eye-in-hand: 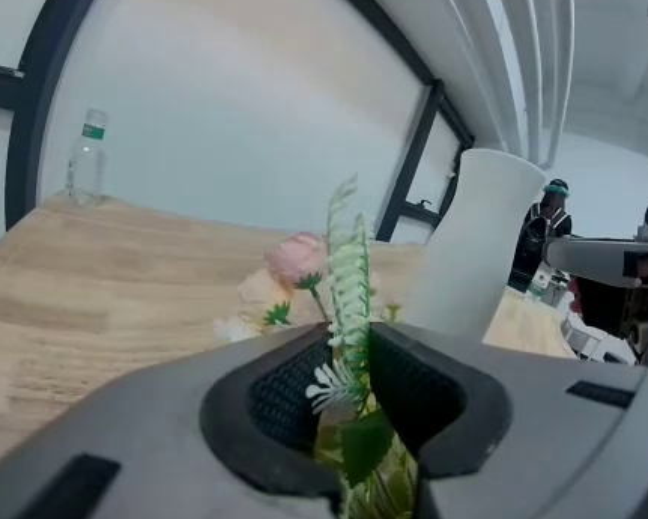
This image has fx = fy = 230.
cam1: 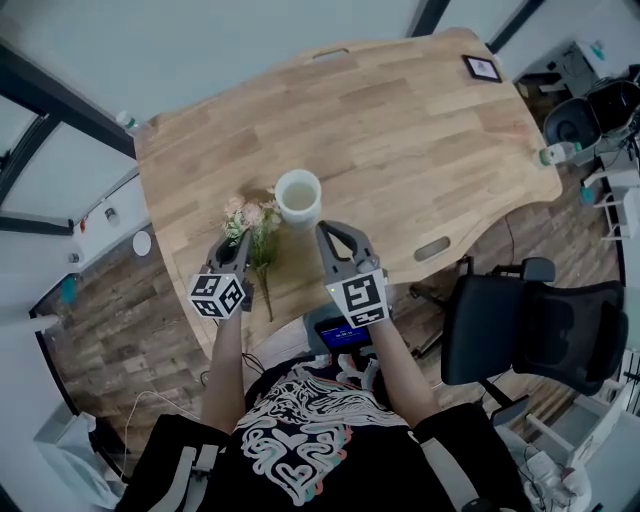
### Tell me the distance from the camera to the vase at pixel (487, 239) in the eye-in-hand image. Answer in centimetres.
14.2

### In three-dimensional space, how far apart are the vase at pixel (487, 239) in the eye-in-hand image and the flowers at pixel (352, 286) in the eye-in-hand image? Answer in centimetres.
11.5

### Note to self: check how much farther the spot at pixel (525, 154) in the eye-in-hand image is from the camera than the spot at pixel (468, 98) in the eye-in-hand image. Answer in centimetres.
73.5

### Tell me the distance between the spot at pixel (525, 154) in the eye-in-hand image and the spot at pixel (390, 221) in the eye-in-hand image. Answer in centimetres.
217.7

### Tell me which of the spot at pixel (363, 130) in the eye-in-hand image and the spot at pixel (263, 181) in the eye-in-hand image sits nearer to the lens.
spot at pixel (263, 181) in the eye-in-hand image

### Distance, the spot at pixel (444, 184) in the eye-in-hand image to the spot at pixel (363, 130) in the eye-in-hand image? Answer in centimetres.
119.7

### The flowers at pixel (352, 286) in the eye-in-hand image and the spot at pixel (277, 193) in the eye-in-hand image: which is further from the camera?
spot at pixel (277, 193) in the eye-in-hand image

